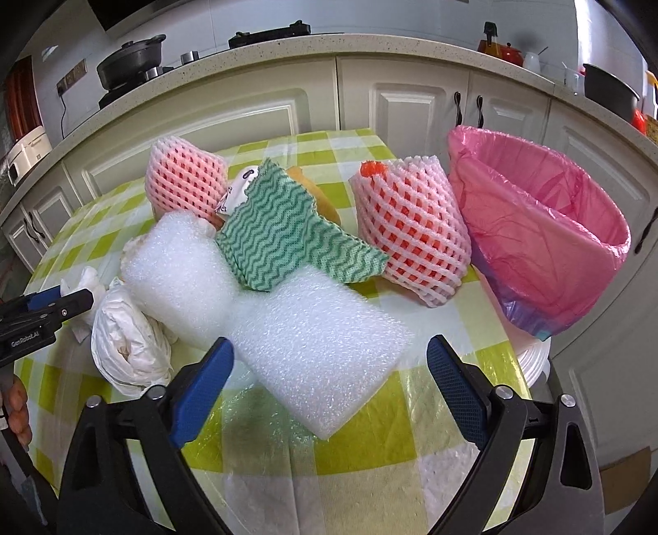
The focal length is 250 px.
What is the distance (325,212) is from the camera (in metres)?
0.20

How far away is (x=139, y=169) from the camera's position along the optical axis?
1.443 feet

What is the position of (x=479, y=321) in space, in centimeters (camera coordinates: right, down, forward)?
(11.0, 3.6, 16.1)

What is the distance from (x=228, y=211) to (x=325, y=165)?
17.4 cm

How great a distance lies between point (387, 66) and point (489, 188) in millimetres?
398

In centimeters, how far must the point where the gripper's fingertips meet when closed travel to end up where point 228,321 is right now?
7.6

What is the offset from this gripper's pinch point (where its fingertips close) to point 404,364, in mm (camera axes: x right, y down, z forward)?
(46, 21, 19)

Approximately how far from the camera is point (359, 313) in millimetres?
116

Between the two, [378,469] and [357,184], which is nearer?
[378,469]

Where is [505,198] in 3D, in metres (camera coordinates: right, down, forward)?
(0.124, -0.052, 0.143)

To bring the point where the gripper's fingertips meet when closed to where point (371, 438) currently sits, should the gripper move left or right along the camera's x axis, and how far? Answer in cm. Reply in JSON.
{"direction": "right", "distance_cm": 2.2}

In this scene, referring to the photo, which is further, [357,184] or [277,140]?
[277,140]

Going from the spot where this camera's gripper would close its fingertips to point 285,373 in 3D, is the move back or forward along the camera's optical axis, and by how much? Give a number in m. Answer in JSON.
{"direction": "back", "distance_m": 0.030}

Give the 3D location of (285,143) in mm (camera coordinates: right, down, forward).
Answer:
(-80, -232, 411)

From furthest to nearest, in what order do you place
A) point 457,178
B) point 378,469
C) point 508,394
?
point 457,178 → point 378,469 → point 508,394

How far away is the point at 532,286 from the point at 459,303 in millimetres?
72

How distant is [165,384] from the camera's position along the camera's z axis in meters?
0.13

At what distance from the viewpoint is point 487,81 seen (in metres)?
0.37

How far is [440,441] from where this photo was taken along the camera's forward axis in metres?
0.11

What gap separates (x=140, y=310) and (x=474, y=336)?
0.22 m

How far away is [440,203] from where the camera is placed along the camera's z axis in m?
0.15

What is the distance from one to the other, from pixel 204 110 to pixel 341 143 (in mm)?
293

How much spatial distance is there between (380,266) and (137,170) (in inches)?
24.23

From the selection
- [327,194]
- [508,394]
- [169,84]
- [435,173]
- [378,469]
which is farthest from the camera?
[169,84]

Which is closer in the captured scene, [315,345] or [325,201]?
[315,345]

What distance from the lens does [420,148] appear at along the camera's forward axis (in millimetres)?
511

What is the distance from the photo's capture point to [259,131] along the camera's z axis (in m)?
0.45
